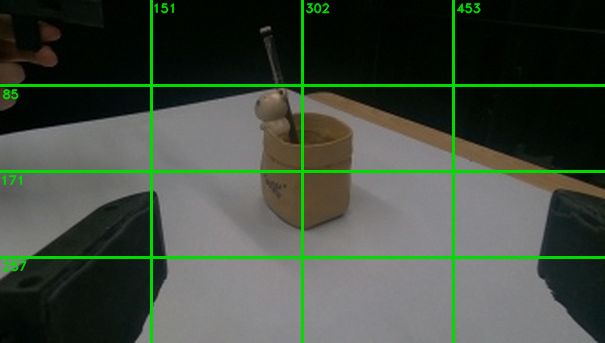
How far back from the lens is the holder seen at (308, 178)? 29.8 centimetres
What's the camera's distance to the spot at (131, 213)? 7.7 centimetres
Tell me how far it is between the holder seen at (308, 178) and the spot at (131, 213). 22.4 centimetres
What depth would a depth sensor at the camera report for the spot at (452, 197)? 36.7 centimetres
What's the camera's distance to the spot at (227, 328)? 23.0 centimetres
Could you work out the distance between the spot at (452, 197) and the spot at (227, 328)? 24.5 centimetres
